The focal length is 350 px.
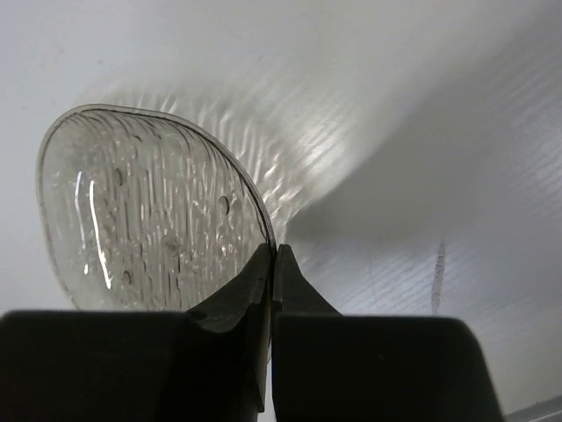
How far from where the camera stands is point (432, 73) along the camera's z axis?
0.119m

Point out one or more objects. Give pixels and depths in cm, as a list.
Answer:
- plate (149,220): 17.7 cm

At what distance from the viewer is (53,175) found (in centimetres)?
19.6

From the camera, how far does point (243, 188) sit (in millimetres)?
156

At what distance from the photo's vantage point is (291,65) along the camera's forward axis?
134 mm

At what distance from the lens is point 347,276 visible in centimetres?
15.6

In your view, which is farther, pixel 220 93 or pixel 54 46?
pixel 54 46

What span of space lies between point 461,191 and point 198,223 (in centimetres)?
11.6

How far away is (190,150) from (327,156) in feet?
0.207

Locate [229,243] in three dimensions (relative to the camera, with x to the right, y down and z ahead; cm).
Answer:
(-2.8, 1.7, 16.5)

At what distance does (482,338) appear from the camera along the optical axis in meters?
0.146

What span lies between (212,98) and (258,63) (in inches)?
1.03

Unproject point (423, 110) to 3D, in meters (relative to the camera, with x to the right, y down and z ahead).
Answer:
(0.049, -0.035, 0.124)

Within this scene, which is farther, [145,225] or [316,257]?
[145,225]

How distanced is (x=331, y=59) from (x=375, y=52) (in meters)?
0.016

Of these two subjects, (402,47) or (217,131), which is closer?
(402,47)

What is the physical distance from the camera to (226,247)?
166 mm

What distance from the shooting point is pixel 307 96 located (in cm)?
13.6
